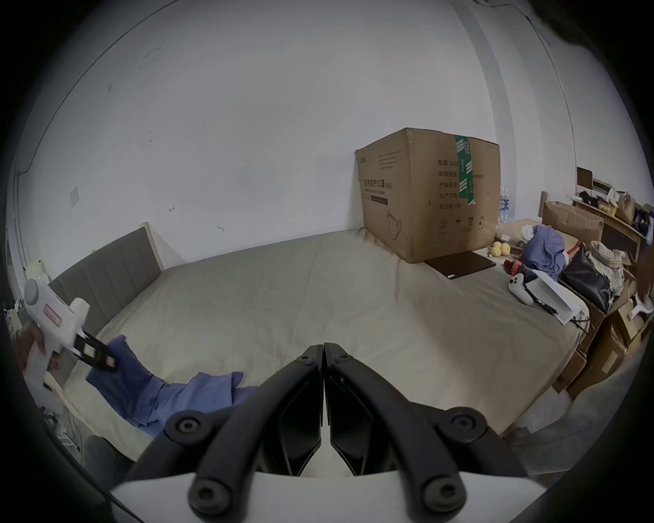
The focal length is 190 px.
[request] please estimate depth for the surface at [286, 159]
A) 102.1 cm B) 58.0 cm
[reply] A
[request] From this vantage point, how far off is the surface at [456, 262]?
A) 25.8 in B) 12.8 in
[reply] A
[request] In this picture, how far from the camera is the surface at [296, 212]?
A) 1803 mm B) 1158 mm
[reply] B
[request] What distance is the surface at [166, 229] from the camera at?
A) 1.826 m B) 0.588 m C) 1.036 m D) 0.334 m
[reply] C
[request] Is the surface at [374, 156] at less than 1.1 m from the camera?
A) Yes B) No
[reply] A
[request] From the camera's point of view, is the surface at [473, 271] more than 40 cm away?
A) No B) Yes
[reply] B
